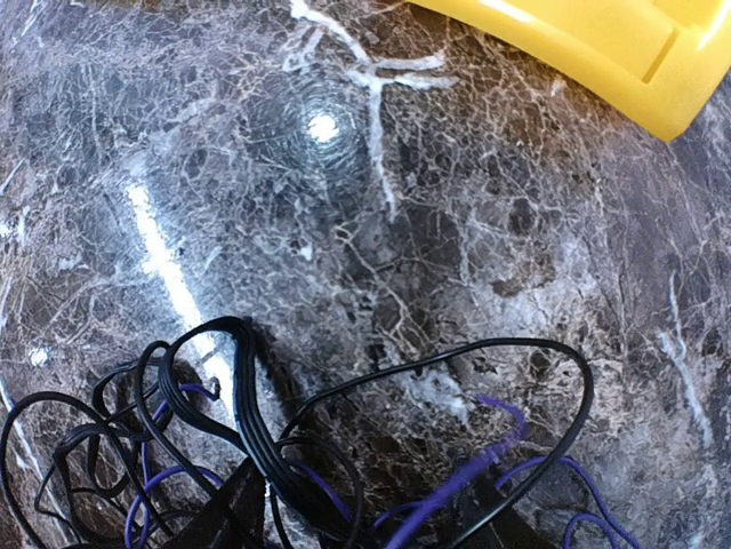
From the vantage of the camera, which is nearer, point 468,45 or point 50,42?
point 468,45

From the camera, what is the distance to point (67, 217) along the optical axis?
0.432ft

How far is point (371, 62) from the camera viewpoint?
0.115 m

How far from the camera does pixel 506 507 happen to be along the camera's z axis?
0.066 metres

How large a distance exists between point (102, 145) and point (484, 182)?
0.146 meters

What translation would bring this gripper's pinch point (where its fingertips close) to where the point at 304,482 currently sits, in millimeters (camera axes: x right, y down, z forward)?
(-15, 8, 10)

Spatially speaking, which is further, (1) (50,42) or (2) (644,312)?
(1) (50,42)

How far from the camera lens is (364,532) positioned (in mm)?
101

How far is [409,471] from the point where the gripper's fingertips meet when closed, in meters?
0.017

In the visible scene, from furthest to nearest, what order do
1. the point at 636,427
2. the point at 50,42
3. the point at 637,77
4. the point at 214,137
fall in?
the point at 50,42 → the point at 214,137 → the point at 636,427 → the point at 637,77

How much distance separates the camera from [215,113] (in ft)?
0.403

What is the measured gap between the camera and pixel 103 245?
0.414ft

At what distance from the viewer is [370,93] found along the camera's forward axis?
0.114 metres

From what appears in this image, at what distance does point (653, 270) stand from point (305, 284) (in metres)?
0.105

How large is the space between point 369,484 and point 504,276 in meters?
0.070

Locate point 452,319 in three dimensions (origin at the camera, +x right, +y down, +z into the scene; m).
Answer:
(0.026, 0.012, 0.103)

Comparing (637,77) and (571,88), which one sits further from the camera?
(571,88)

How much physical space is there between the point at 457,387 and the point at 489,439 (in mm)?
18

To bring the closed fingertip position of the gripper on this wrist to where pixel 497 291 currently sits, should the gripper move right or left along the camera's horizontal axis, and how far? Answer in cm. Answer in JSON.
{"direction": "right", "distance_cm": 3.8}

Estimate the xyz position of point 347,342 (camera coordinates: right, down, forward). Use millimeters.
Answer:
(-2, 19, 108)

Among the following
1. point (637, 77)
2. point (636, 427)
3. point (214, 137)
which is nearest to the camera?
point (637, 77)

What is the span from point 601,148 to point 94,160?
0.186m

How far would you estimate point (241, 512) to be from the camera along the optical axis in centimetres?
7.2

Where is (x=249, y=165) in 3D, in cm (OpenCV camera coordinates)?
(-3.3, -3.5, 11.8)

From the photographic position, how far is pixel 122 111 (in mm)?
132

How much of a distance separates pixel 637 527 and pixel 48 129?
0.955 ft

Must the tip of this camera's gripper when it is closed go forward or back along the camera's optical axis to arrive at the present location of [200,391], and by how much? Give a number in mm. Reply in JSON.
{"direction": "forward", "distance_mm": 19}
